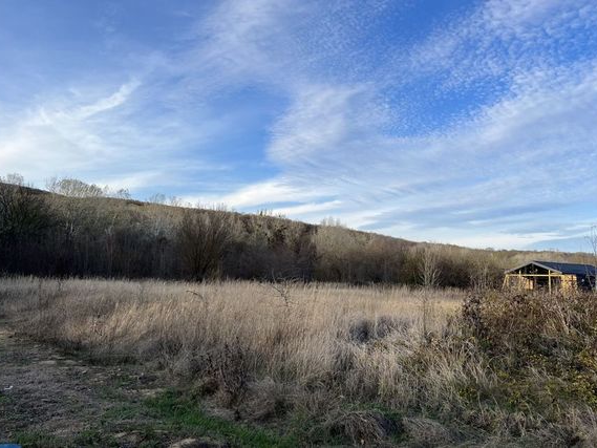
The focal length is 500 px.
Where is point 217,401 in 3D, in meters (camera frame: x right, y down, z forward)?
(-1.00, 2.19, 6.21)

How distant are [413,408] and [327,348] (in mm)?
1788

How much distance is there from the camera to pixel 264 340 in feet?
27.4

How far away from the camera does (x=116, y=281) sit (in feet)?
74.2

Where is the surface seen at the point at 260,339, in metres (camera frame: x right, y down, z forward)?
(-0.63, 1.94, 8.41)

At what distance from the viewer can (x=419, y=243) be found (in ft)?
156

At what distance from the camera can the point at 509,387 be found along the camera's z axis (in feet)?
20.7

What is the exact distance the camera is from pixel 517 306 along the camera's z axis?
819 centimetres

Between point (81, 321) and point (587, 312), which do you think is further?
point (81, 321)

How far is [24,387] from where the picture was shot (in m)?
6.59

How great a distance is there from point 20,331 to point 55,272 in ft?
70.1

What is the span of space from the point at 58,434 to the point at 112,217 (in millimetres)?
40387

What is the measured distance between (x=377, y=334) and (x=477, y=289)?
86.2 inches

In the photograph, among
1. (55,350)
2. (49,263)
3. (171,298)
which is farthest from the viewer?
(49,263)

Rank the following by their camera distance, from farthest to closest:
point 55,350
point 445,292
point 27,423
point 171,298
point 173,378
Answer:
point 445,292, point 171,298, point 55,350, point 173,378, point 27,423

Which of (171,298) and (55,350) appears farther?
(171,298)

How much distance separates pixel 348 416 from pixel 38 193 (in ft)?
128

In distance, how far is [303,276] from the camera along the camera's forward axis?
3525cm

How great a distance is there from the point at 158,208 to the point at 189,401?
47547mm

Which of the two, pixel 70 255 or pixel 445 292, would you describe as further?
pixel 70 255

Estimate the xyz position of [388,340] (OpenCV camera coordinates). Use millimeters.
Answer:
(1509, 1948, 8341)

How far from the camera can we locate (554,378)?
648cm

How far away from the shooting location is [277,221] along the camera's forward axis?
52548 mm
